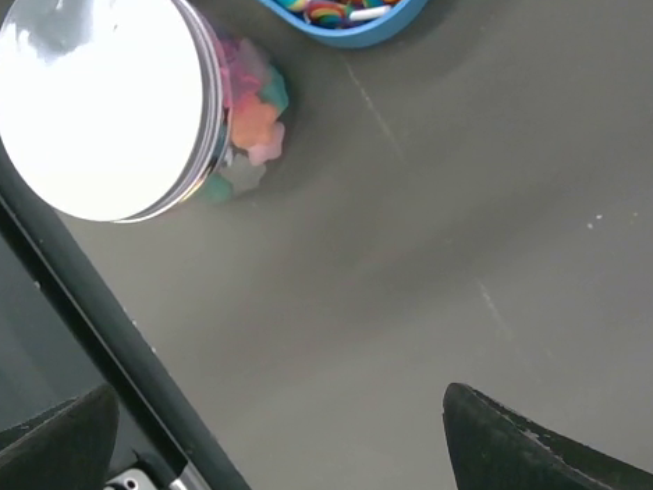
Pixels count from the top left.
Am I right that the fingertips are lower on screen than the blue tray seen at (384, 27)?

Yes.

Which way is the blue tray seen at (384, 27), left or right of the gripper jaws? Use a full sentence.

Compared with the jaws, the blue tray seen at (384, 27) is off to the right.

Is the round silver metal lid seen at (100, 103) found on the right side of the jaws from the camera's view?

No

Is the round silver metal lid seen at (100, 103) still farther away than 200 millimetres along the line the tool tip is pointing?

No

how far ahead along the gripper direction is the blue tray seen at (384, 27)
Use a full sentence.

Counting only the direction the gripper points, the blue tray seen at (384, 27) is ahead of the jaw tips by 153 millimetres.

